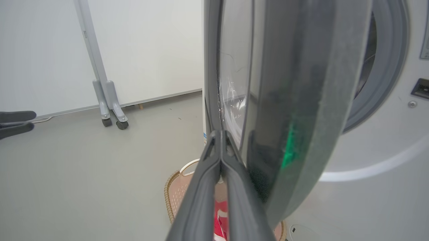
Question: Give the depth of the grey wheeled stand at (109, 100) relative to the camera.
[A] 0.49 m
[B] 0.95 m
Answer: B

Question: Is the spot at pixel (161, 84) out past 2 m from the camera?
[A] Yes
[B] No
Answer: B

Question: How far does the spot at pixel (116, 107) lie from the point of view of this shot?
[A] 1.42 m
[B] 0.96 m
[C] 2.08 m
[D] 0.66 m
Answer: B

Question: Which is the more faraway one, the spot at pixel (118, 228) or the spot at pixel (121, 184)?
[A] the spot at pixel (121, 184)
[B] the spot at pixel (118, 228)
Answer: A

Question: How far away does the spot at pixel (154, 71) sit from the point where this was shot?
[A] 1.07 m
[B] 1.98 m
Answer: A

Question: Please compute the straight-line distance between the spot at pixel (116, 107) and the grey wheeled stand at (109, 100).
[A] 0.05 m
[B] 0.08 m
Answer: A

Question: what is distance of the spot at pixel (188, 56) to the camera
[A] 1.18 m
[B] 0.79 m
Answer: A

